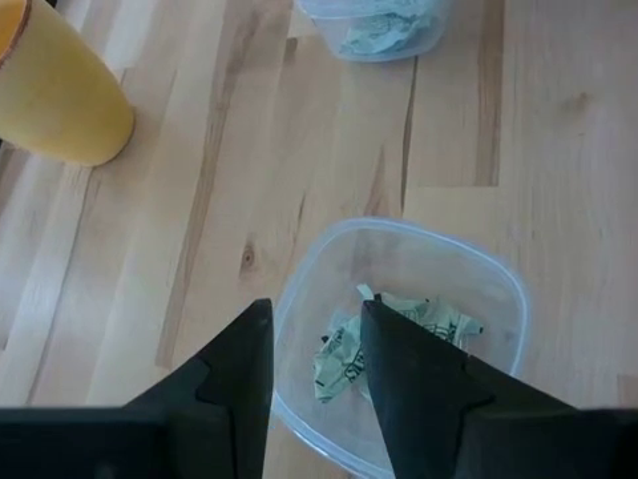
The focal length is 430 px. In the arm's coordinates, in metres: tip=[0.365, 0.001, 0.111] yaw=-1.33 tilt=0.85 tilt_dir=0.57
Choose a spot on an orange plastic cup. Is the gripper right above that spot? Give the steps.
Orange plastic cup: at (16, 75)
Going straight down, the gripper lands at: (381, 376)
Offset right in the image ≈ -0.165 m
Offset up in the image ≈ 0.152 m
Image right, in the arm's axes = (cos(yaw), sin(yaw)) = (cos(-1.33), sin(-1.33)) = (0.238, -0.971)
Image up, in the arm's axes = (-sin(yaw), cos(yaw)) = (0.971, 0.238)
Move = offset right × image right + offset up × image up = -0.165 × (0.238, -0.971) + 0.152 × (0.971, 0.238) = (0.108, 0.196) m
Target = tip + move = (0.365, 0.001) + (0.108, 0.196) = (0.473, 0.197) m
Distance to move = √(0.108² + 0.196²) = 0.224 m
Lined up (within 0.02 m)? 0.224 ≥ 0.02, so no
